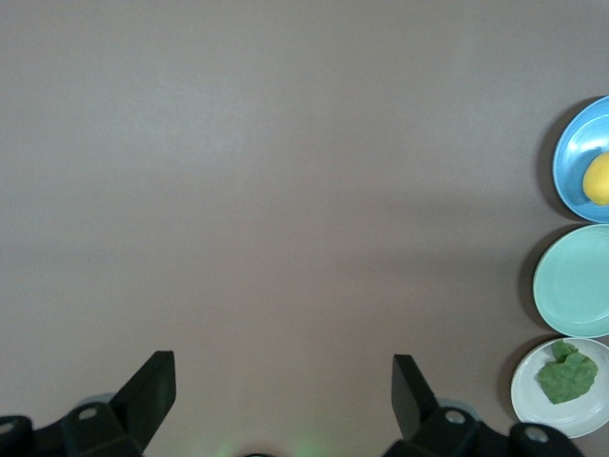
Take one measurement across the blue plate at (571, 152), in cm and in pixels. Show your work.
Actual size ≈ 16.2 cm
Edges: (580, 111), (580, 216)
Apparent size = 216 − 111 = 105 px
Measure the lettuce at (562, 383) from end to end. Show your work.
Actual size ≈ 10.0 cm
Edges: (552, 402), (579, 352)
Apparent size = √((579 − 552)² + (402 − 352)²) = 57 px
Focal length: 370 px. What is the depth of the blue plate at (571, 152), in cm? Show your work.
Distance = focal length × actual size ÷ apparent size = 370 × 16.2 ÷ 105 = 57.1 cm
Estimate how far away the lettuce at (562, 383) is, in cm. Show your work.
Distance = focal length × actual size ÷ apparent size = 370 × 10.0 ÷ 57 = 64.9 cm
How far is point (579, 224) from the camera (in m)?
0.61
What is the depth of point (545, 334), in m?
0.64
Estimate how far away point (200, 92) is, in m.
0.57
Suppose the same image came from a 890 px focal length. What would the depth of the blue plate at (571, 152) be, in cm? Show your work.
Distance = focal length × actual size ÷ apparent size = 890 × 16.2 ÷ 105 = 137.3 cm
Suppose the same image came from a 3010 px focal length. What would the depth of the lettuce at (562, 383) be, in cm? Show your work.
Distance = focal length × actual size ÷ apparent size = 3010 × 10.0 ÷ 57 = 528.1 cm
